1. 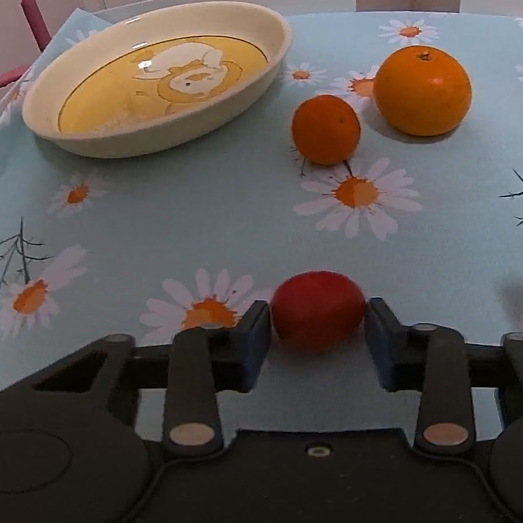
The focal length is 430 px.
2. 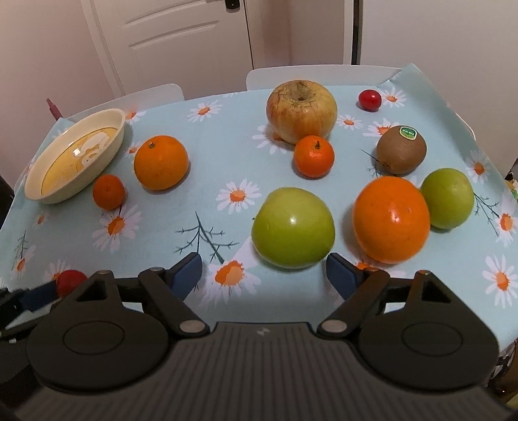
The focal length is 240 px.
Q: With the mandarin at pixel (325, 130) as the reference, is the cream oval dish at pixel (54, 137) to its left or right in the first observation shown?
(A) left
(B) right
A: A
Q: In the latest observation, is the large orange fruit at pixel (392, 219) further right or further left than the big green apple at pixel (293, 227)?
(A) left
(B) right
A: B
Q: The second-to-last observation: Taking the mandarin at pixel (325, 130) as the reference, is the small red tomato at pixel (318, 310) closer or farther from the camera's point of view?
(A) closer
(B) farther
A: A
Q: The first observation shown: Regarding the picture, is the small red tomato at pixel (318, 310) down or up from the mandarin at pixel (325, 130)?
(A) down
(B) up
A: A
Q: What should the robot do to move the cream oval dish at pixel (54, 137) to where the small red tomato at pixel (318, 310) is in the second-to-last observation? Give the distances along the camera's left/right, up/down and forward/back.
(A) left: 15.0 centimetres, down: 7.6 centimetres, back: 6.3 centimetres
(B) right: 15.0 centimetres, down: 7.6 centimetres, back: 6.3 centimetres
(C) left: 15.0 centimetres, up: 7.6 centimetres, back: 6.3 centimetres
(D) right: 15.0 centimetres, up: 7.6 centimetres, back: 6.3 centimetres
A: B
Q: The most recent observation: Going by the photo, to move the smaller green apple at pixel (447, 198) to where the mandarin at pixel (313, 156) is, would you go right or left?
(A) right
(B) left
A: B
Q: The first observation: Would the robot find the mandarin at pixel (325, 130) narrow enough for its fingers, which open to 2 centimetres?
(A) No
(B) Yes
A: A
